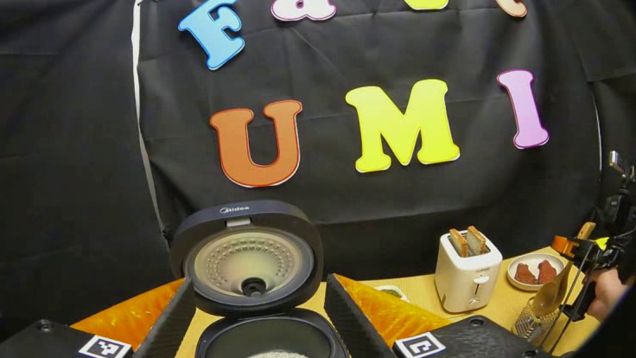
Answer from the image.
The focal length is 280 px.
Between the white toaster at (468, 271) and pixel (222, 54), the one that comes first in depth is the white toaster at (468, 271).
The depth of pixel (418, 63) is 0.753 m.
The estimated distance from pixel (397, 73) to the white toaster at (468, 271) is 0.642 m.
